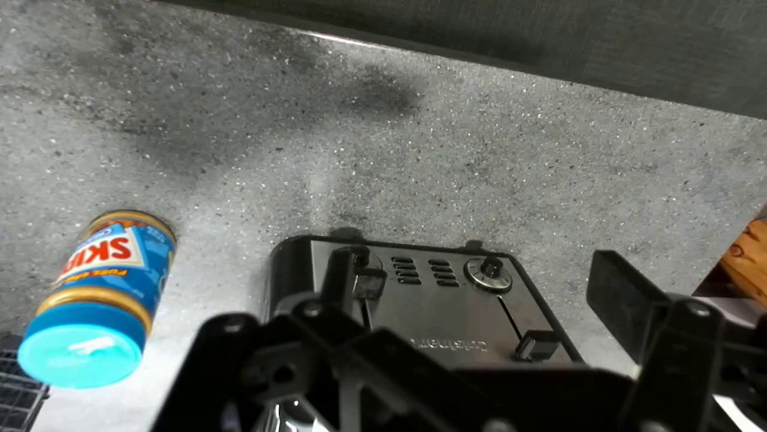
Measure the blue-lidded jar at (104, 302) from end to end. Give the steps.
True size ≈ 14.6 cm
Edge pixels: (63, 386), (148, 215)
Size in pixels = sqrt((148 - 63)^2 + (386 - 215)^2) = 191 px
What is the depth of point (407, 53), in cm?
35.9
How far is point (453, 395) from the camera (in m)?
0.077
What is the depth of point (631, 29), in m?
1.153
